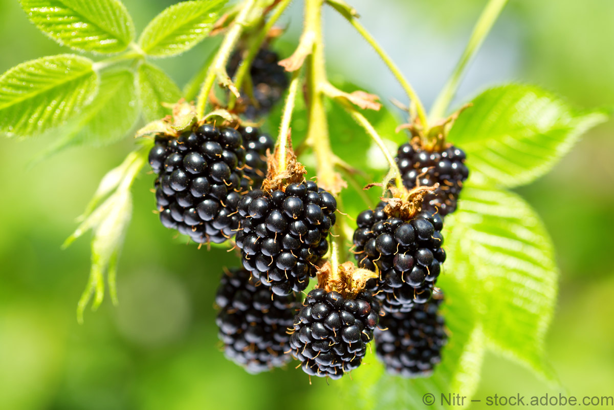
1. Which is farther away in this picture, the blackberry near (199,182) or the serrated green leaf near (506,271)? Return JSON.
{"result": "serrated green leaf"}
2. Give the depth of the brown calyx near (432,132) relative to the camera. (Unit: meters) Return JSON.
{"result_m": 0.14}
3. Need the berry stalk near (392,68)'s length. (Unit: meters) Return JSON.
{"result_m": 0.03}
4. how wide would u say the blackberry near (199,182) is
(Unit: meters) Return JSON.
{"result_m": 0.02}
